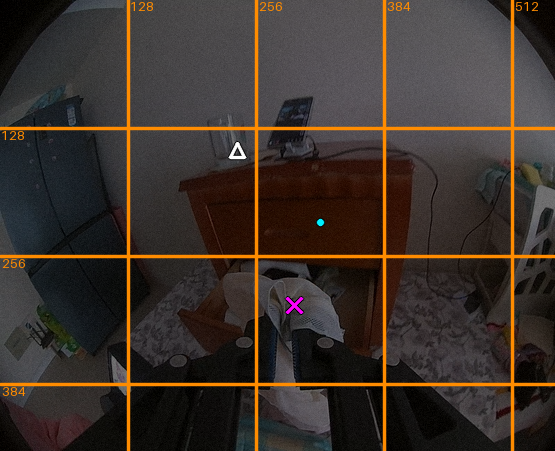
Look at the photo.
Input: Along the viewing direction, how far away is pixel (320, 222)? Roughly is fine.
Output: ~0.40 meters.
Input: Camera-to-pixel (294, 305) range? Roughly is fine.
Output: ~0.11 meters.
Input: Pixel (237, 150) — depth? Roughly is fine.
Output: ~0.41 meters.
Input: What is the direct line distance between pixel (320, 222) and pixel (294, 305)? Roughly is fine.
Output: ~0.30 meters.
